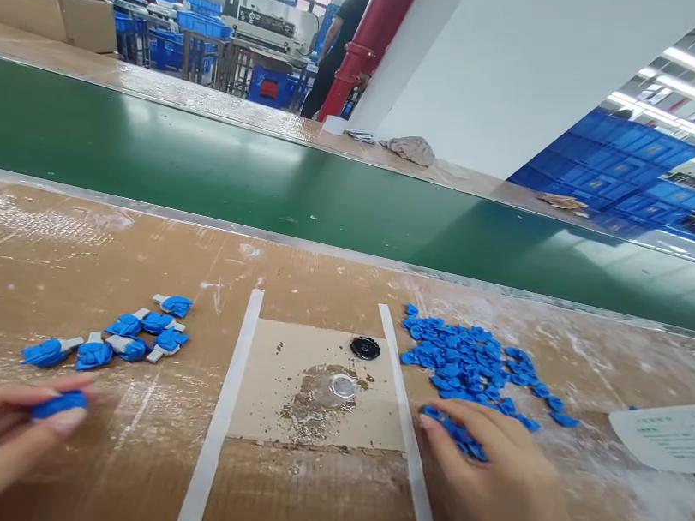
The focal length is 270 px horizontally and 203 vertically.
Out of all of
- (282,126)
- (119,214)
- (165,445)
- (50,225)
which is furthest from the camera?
(282,126)

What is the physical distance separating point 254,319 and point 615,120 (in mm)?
2218

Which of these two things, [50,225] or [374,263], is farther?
[374,263]

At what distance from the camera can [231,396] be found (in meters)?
0.210

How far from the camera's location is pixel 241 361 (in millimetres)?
240

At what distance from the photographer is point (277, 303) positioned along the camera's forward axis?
1.038 feet

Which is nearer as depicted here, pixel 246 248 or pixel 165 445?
pixel 165 445

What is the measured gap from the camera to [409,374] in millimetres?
325

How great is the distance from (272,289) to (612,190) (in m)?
2.283

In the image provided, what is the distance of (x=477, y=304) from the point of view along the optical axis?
50.6cm

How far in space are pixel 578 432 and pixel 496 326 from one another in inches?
6.87

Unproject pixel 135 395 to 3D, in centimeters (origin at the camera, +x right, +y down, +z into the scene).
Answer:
(-17.0, 14.6, 17.9)

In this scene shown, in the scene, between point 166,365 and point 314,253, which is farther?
point 314,253

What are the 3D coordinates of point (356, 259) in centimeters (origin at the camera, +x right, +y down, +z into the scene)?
(1.1, -0.1, 46.6)

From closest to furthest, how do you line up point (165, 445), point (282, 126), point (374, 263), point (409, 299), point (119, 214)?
point (165, 445)
point (119, 214)
point (409, 299)
point (374, 263)
point (282, 126)

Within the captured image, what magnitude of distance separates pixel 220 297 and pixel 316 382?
157 mm

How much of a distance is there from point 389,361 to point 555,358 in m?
0.301

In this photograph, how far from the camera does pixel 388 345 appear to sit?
0.344 m

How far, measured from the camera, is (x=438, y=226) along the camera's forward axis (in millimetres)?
1613

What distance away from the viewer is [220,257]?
33.6 centimetres

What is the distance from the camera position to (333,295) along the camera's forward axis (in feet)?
1.215

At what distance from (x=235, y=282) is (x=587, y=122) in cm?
220.2

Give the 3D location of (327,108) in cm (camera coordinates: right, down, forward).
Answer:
(-13.7, -116.1, 170.8)
